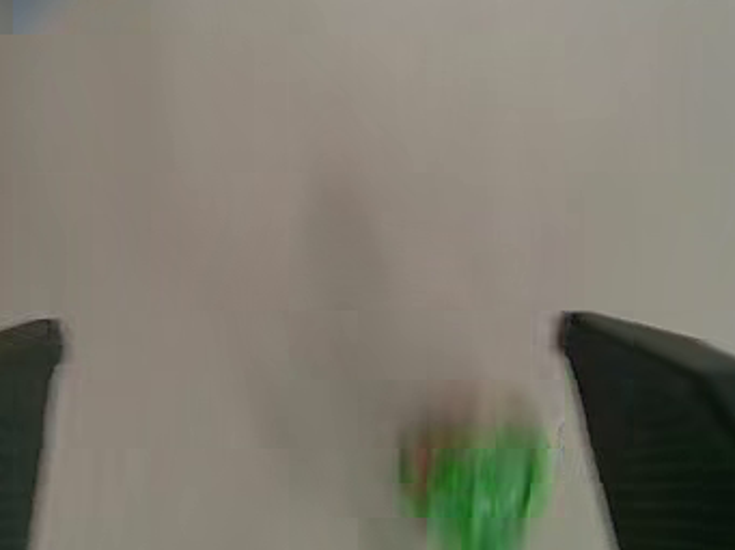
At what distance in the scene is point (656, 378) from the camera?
0.082m

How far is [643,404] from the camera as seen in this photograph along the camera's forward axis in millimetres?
85

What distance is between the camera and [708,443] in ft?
0.241

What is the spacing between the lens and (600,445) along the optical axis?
0.096 m

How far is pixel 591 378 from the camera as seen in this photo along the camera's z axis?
0.324 ft

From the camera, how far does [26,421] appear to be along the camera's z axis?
84 mm
